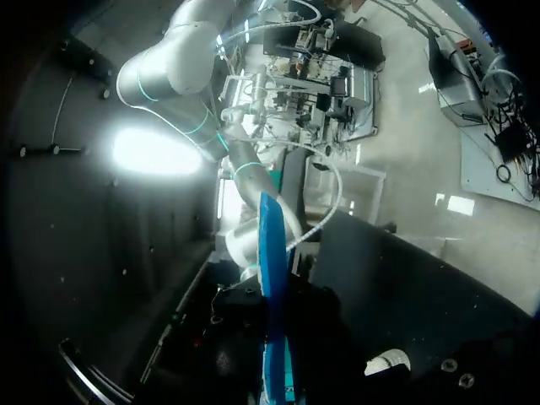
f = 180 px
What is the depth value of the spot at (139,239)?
2.58 m.
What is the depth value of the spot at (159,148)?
2.29 m.
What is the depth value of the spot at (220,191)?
5.64 m.
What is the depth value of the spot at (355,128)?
1.62 m.
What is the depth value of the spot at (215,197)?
5.51 m.
